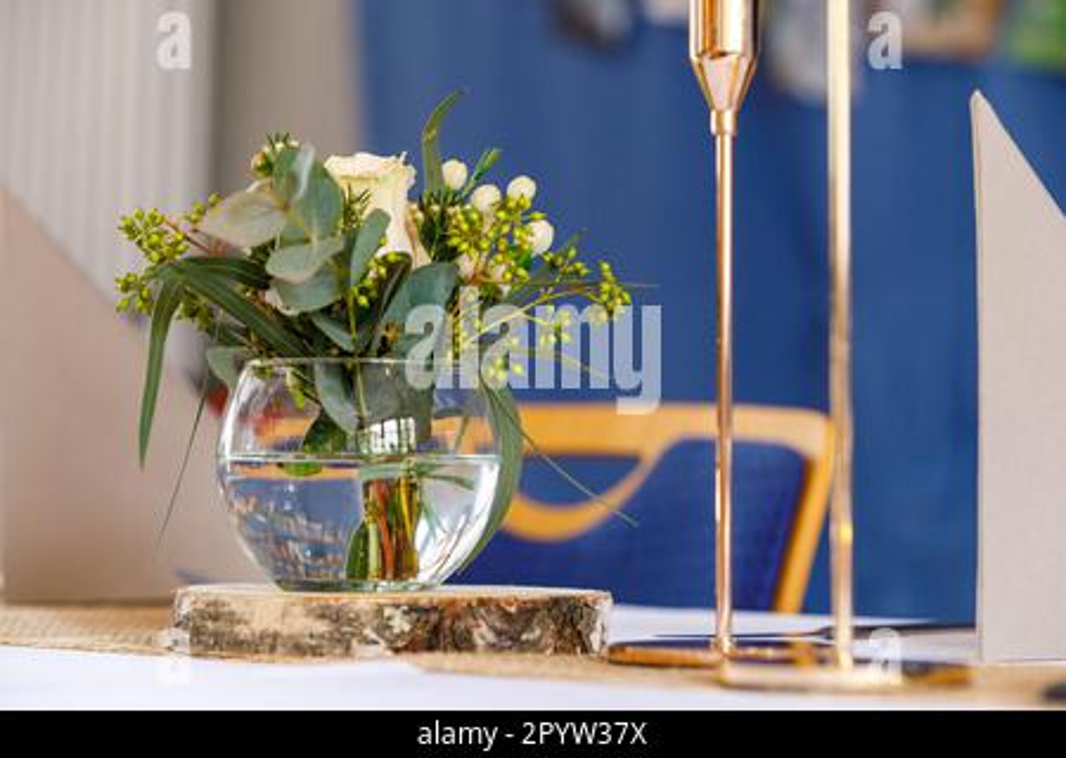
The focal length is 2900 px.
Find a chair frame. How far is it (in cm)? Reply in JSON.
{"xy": [647, 453], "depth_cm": 245.2}
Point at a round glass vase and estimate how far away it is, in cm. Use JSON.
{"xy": [358, 472], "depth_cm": 133.0}
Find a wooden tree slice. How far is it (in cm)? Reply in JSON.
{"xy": [384, 624], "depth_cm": 130.0}
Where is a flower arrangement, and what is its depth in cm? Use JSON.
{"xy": [358, 273], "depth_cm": 131.5}
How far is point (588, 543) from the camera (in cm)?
244.4
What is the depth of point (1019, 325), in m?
1.226
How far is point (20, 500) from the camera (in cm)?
168.2
